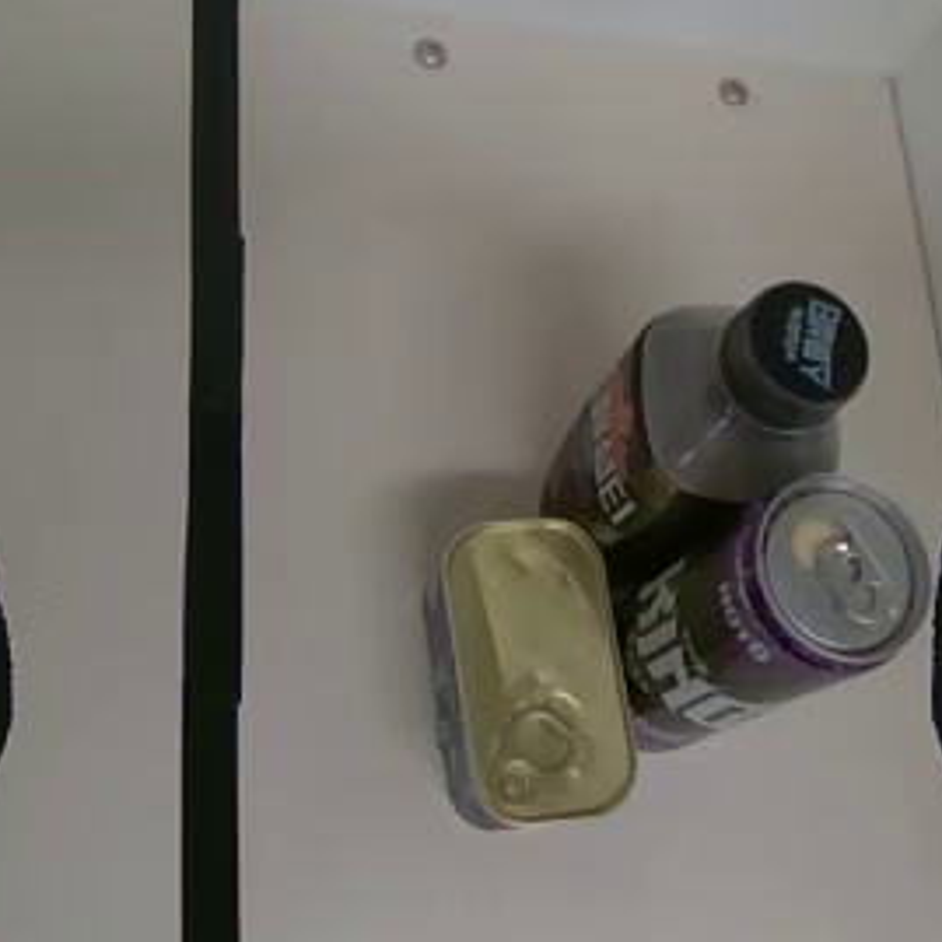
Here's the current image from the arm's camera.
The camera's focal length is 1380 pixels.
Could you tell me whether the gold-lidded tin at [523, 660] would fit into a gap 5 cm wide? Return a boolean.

False

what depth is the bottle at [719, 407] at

40.4 cm.

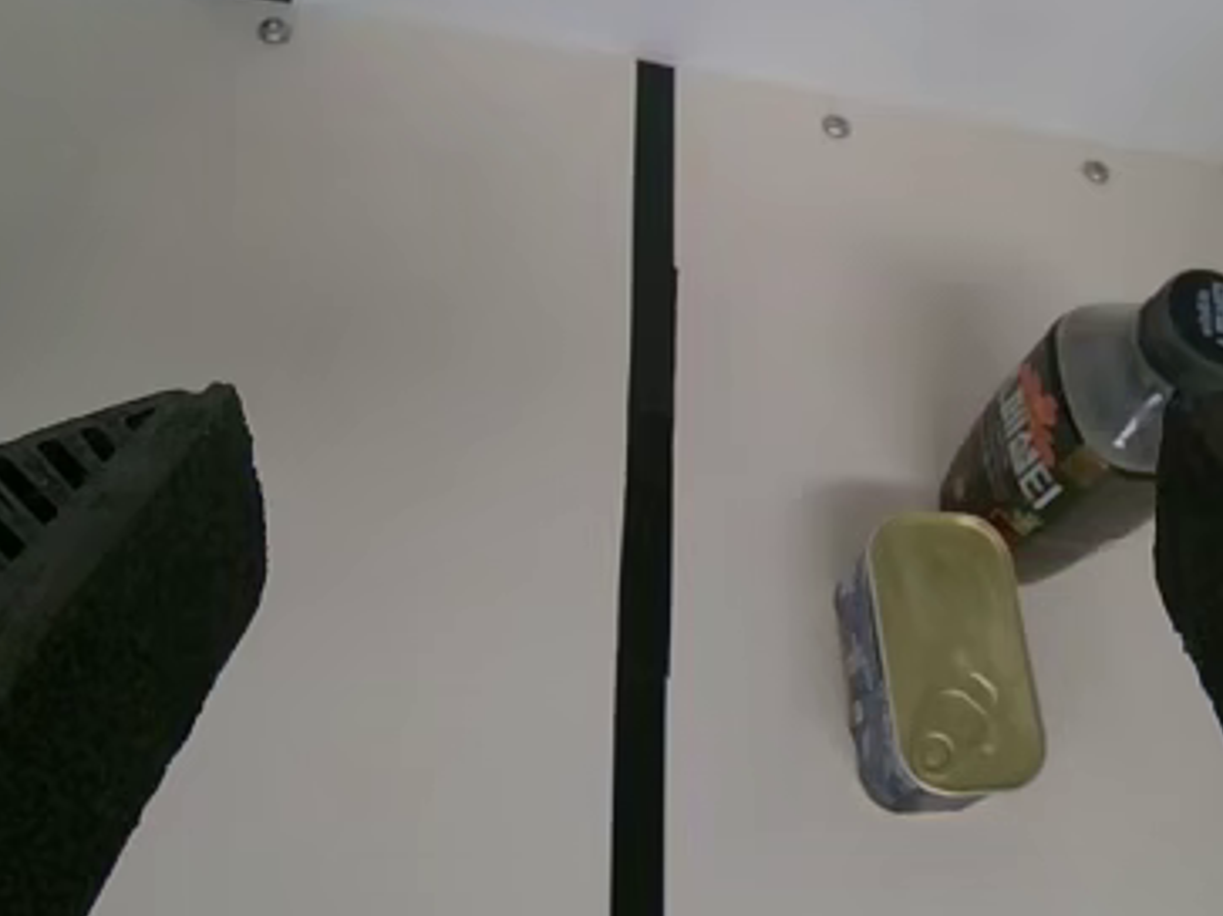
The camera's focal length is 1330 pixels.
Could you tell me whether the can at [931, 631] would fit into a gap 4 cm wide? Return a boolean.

False

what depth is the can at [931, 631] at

46.6 cm.

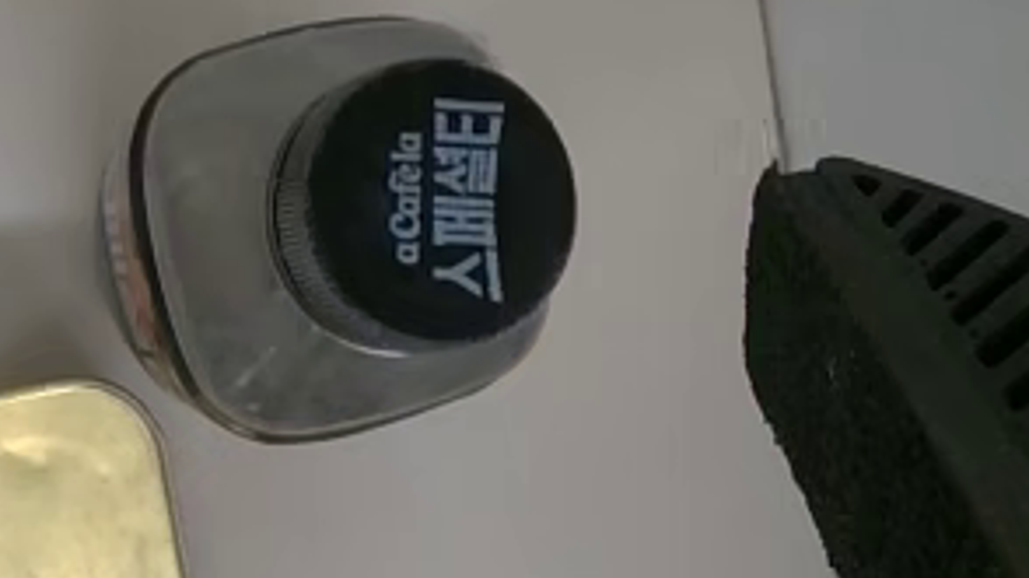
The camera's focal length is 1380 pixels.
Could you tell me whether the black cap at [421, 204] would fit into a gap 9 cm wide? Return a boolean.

True

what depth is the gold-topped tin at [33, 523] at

26.9 cm.

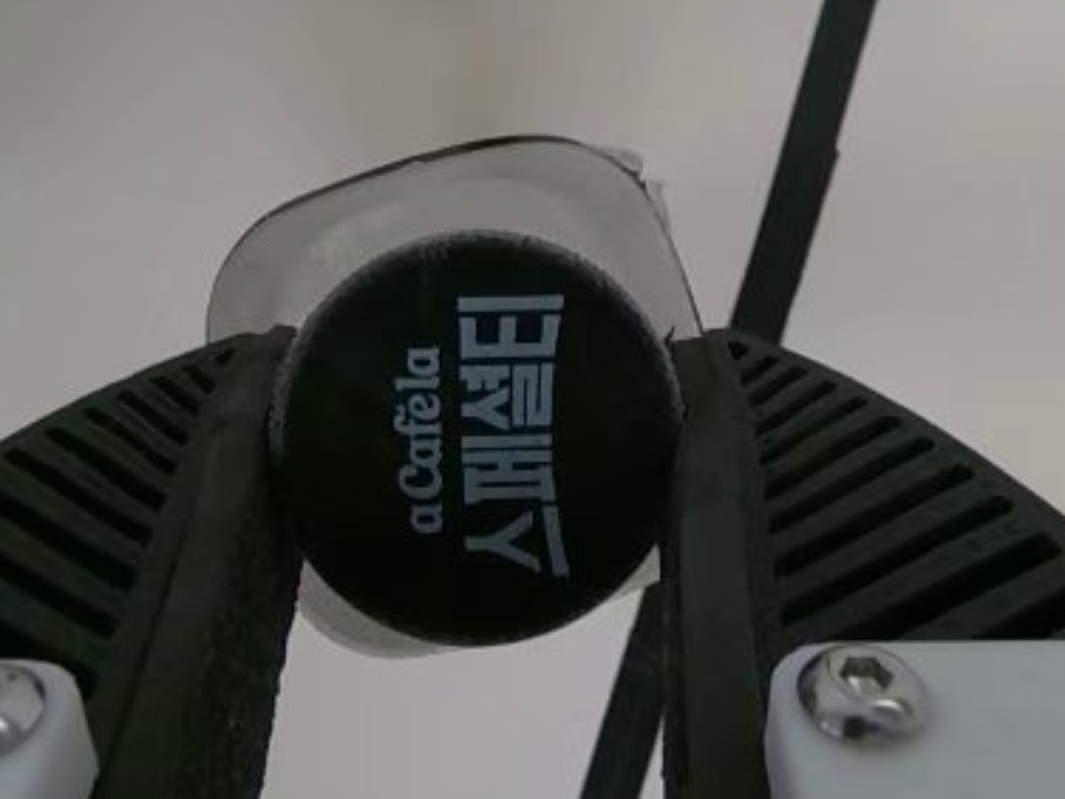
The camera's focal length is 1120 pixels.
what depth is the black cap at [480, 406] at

9.8 cm.

